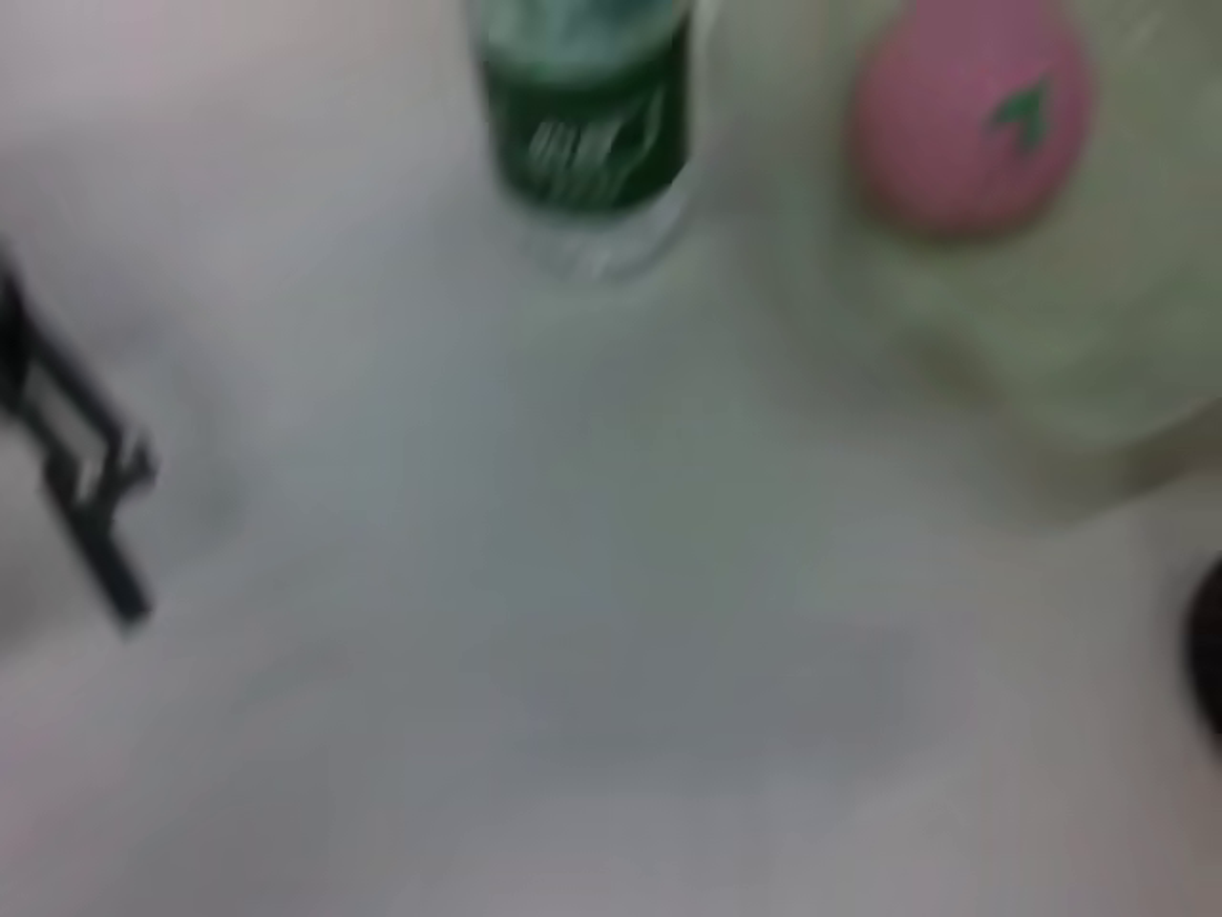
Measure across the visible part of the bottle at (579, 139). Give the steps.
True size ≈ 5.6 cm
Edges: (491, 139), (690, 139)
Apparent size = 690 − 491 = 199 px
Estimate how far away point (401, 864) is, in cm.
28.3
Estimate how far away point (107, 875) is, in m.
0.284
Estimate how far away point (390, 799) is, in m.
0.289
